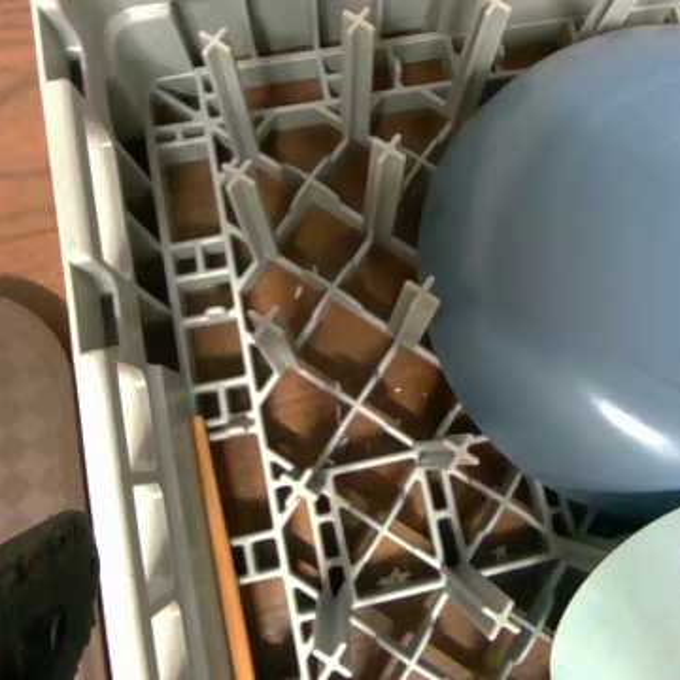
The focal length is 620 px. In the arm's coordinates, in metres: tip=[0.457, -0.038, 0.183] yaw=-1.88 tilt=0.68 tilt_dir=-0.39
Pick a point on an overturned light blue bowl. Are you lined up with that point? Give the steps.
Overturned light blue bowl: pixel (675, 246)
Going straight down, the gripper lands at: (361, 519)
Offset right in the picture ≈ 0.100 m
Offset up in the picture ≈ 0.090 m
Picture right, in the arm's axes = (cos(yaw), sin(yaw)) = (cos(-1.88), sin(-1.88)) = (-0.304, -0.953)
Picture up, in the arm's axes = (-sin(yaw), cos(yaw)) = (0.953, -0.304)
Move = offset right × picture right + offset up × picture up = 0.100 × (-0.304, -0.953) + 0.090 × (0.953, -0.304) = (0.055, -0.123) m
Target = tip + move = (0.457, -0.038) + (0.055, -0.123) = (0.512, -0.161) m
Distance to move = √(0.055² + (-0.123)²) = 0.135 m
Lined up (within 0.02 m)? 0.135 ≥ 0.02, so no
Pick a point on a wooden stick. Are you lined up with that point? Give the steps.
Wooden stick: pixel (220, 548)
Going straight down, the gripper lands at: (361, 519)
Offset right in the picture ≈ -0.058 m
Offset up in the picture ≈ -0.012 m
Picture right, in the arm's axes = (cos(yaw), sin(yaw)) = (cos(-1.88), sin(-1.88)) = (-0.304, -0.953)
Picture up, in the arm's axes = (-sin(yaw), cos(yaw)) = (0.953, -0.304)
Move = offset right × picture right + offset up × picture up = -0.058 × (-0.304, -0.953) + (-0.012) × (0.953, -0.304) = (0.006, 0.059) m
Target = tip + move = (0.457, -0.038) + (0.006, 0.059) = (0.463, 0.021) m
Distance to move = √(0.006² + 0.059²) = 0.059 m
Lined up (within 0.02 m)? 0.059 ≥ 0.02, so no
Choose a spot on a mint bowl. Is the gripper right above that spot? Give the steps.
Mint bowl: pixel (639, 614)
Going straight down, the gripper lands at: (361, 519)
Offset right in the picture ≈ 0.084 m
Offset up in the picture ≈ -0.026 m
Picture right, in the arm's axes = (cos(yaw), sin(yaw)) = (cos(-1.88), sin(-1.88)) = (-0.304, -0.953)
Picture up, in the arm's axes = (-sin(yaw), cos(yaw)) = (0.953, -0.304)
Move = offset right × picture right + offset up × picture up = 0.084 × (-0.304, -0.953) + (-0.026) × (0.953, -0.304) = (-0.050, -0.072) m
Target = tip + move = (0.457, -0.038) + (-0.050, -0.072) = (0.407, -0.110) m
Distance to move = √((-0.050)² + (-0.072)²) = 0.088 m
Lined up (within 0.02 m)? 0.088 ≥ 0.02, so no
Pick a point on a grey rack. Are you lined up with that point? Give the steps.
Grey rack: pixel (335, 378)
Going straight down, the gripper lands at: (361, 519)
Offset right in the picture ≈ -0.013 m
Offset up in the picture ≈ 0.062 m
Picture right, in the arm's axes = (cos(yaw), sin(yaw)) = (cos(-1.88), sin(-1.88)) = (-0.304, -0.953)
Picture up, in the arm's axes = (-sin(yaw), cos(yaw)) = (0.953, -0.304)
Move = offset right × picture right + offset up × picture up = -0.013 × (-0.304, -0.953) + 0.062 × (0.953, -0.304) = (0.063, -0.006) m
Target = tip + move = (0.457, -0.038) + (0.063, -0.006) = (0.520, -0.044) m
Distance to move = √(0.063² + (-0.006)²) = 0.063 m
Lined up (within 0.02 m)? 0.063 ≥ 0.02, so no
